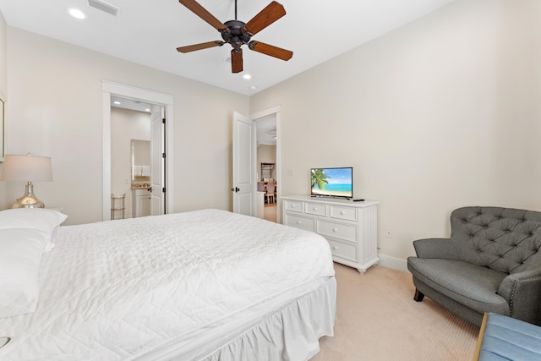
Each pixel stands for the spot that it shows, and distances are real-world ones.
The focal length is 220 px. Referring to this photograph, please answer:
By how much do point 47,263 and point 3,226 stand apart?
0.44m

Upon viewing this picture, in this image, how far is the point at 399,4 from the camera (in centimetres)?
226

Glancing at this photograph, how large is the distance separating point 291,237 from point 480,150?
2077 millimetres

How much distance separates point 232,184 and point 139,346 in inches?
145

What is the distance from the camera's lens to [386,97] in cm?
276

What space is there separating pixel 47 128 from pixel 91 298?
2988mm

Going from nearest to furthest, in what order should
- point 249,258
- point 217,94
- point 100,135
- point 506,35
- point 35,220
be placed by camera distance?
point 249,258
point 35,220
point 506,35
point 100,135
point 217,94

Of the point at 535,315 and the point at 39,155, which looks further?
the point at 39,155

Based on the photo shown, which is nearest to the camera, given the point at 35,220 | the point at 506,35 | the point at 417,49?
the point at 35,220

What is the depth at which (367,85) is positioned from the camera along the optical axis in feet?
9.62

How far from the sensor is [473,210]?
2084 millimetres

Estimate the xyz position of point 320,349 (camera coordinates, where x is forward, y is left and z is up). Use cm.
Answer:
(150, -34, -113)

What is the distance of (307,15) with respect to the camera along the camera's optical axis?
7.77 ft

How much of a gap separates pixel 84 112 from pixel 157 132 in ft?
3.45

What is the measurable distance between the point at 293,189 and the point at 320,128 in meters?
1.13

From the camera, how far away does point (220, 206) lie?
4293 millimetres

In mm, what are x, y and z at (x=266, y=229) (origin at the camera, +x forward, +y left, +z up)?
(1781, 30, -391)

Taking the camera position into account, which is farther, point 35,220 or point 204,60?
point 204,60

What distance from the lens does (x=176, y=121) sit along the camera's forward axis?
3.75 meters

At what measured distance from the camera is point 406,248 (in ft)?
8.61

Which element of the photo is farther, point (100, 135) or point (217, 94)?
point (217, 94)

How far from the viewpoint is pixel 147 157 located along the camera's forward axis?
566cm

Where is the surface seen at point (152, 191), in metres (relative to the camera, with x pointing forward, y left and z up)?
(4.10, 2.16, -0.20)
